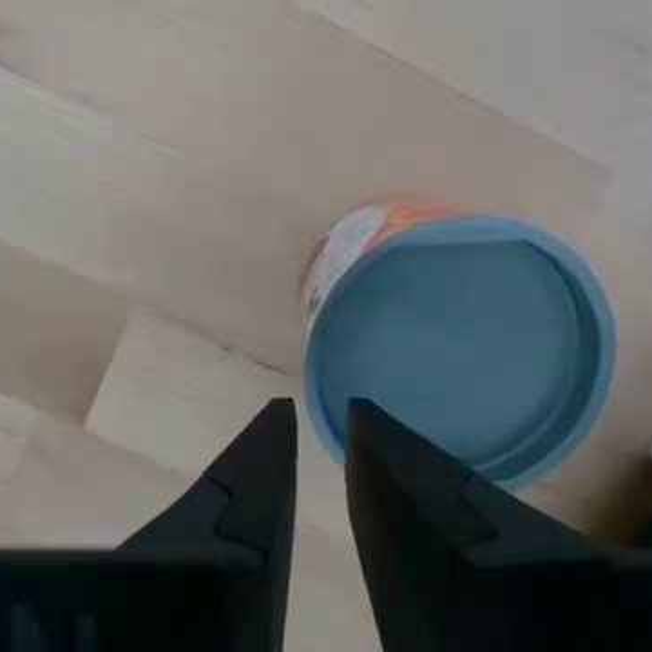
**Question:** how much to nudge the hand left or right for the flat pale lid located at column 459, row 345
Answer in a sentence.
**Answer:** The side offset from the fingertips to the flat pale lid located at column 459, row 345 works out to 3.0 cm to the right.

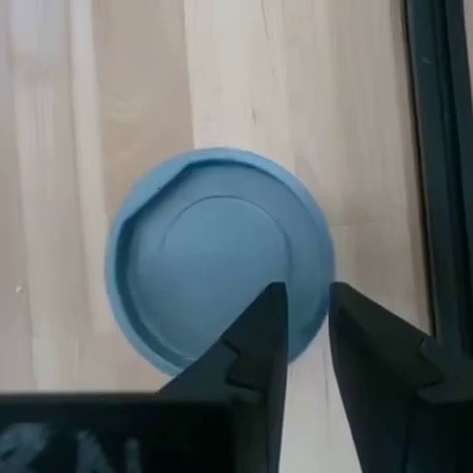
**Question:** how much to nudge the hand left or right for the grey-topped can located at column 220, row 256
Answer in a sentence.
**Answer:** The side offset from the fingertips to the grey-topped can located at column 220, row 256 works out to 2.4 cm to the left.

